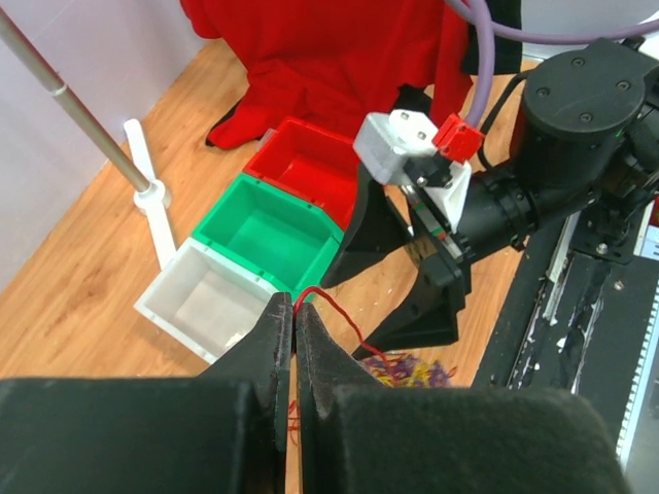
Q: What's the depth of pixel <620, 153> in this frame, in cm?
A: around 31cm
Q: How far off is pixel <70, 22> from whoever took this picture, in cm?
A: around 64cm
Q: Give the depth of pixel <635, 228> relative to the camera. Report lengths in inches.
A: around 24in
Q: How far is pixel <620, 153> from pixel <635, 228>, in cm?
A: around 37cm
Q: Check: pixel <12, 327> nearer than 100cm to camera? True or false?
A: true
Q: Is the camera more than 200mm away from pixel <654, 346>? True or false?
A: true
